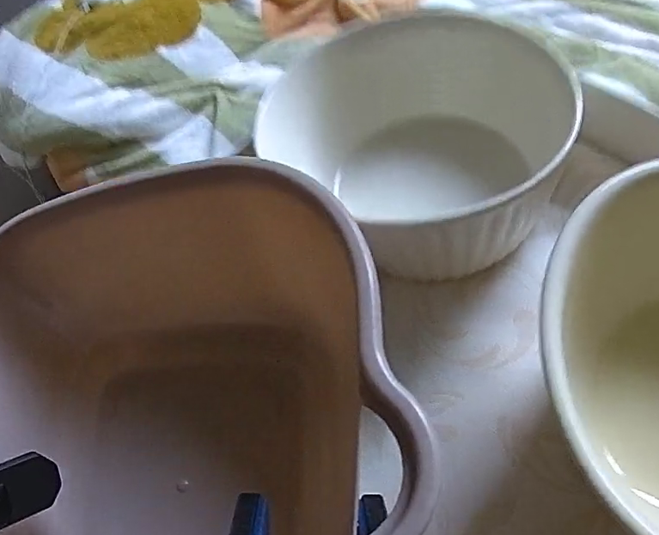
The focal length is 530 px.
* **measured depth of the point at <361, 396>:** 8.9 cm.
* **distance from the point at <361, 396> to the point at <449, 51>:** 15.8 cm.
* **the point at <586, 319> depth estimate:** 13.5 cm.
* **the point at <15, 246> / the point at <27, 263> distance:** 0.7 cm.
